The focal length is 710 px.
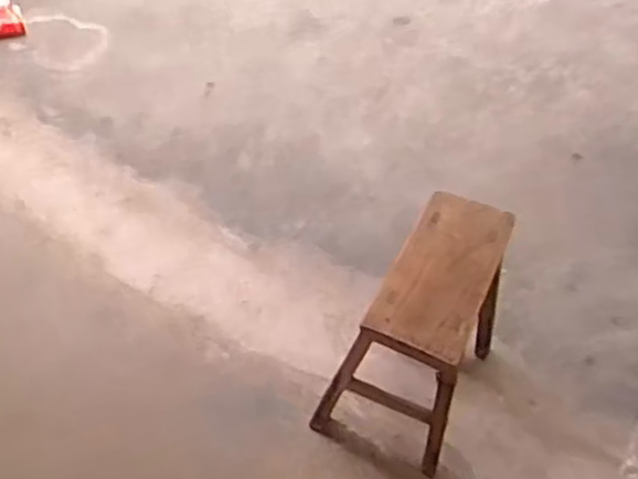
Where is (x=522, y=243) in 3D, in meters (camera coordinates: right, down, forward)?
(0.408, 0.012, 1.456)

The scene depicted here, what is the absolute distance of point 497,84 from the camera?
1.85 m

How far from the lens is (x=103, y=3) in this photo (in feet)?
6.87

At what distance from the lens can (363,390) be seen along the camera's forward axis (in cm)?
107.3

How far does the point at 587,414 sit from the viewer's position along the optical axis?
1.17 m

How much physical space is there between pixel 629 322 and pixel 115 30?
1.56m

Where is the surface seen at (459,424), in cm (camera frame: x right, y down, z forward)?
(22.6, 29.9, 112.4)

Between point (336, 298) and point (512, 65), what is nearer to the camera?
point (336, 298)

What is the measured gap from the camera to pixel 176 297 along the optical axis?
4.405 feet

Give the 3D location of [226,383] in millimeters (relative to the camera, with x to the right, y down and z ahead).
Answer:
(-158, 247, 1178)

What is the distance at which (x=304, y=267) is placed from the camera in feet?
4.66

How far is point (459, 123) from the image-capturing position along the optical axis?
5.840 feet

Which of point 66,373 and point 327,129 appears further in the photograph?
point 327,129

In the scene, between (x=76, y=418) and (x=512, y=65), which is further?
(x=512, y=65)

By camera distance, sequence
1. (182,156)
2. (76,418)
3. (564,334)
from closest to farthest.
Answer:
(76,418)
(564,334)
(182,156)

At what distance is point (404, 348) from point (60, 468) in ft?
2.04

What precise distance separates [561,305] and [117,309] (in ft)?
2.68

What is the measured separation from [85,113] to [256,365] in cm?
88.3

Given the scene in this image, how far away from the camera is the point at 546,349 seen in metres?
1.26

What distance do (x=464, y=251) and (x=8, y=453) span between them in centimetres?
80.6

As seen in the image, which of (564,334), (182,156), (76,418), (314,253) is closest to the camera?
(76,418)

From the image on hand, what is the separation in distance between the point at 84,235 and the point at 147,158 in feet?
1.06

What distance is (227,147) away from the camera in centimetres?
168.5
